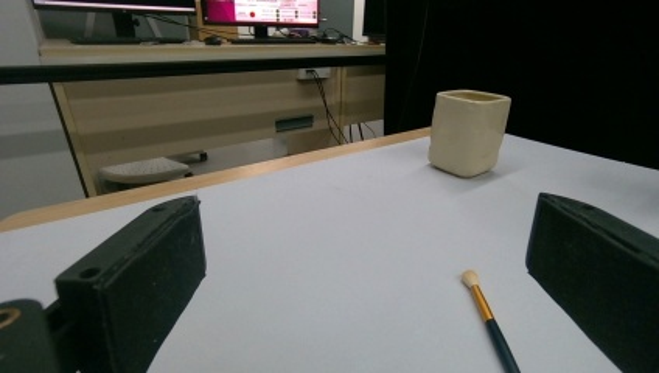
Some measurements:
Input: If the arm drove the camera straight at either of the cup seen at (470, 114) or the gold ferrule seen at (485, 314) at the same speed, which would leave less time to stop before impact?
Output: the gold ferrule
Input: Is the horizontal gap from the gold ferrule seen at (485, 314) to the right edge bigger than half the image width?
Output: no
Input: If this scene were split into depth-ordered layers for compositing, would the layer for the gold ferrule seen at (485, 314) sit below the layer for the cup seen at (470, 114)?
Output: no
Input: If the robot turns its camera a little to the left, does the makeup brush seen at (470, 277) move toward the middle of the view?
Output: no
